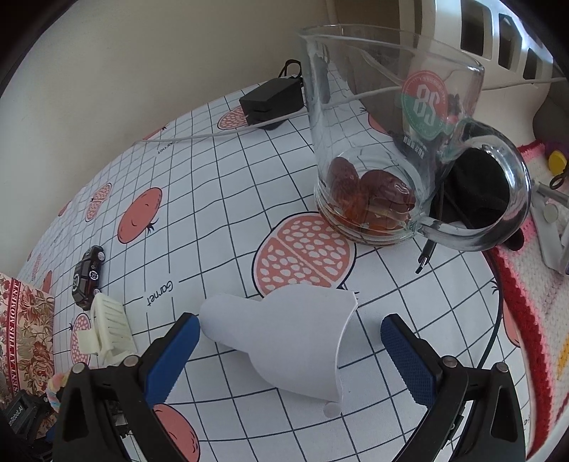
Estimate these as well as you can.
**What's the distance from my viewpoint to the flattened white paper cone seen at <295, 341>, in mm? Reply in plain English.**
That's 95 millimeters.

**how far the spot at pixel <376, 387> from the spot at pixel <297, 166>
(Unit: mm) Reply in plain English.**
approx 174 millimeters

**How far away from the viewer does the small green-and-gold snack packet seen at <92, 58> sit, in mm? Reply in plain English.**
I don't see any small green-and-gold snack packet in this image.

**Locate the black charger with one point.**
<270, 100>

